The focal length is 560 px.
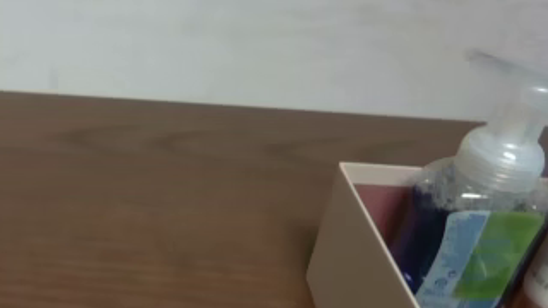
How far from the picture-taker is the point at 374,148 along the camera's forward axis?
0.597 metres

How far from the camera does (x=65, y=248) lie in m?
0.360

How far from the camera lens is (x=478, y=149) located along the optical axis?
321mm

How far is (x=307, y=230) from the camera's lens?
0.442 metres

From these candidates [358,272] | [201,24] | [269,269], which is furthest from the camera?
[201,24]

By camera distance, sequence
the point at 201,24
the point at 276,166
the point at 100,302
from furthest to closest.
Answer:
the point at 201,24, the point at 276,166, the point at 100,302

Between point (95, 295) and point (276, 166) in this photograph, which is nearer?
point (95, 295)

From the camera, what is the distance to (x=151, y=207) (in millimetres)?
425

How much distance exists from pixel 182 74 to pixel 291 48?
0.120m

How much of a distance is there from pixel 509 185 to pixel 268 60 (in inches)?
13.61

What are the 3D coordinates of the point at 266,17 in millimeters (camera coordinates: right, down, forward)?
(-11, -140, 590)

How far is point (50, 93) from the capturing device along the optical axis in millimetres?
572

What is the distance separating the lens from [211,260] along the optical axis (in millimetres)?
383

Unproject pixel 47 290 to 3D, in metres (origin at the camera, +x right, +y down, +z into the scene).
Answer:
(-0.140, 0.085, 0.324)

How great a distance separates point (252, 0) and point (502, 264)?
356 millimetres

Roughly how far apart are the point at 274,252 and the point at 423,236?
115 mm

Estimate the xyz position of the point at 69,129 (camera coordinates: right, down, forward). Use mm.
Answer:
(-197, -24, 513)

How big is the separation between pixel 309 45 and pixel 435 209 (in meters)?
0.333

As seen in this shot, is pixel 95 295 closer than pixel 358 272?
No

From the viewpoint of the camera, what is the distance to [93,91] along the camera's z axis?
22.94 inches

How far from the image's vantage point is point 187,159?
1.648 feet

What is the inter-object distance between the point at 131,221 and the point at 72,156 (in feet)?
0.354

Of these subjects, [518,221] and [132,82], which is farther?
[132,82]
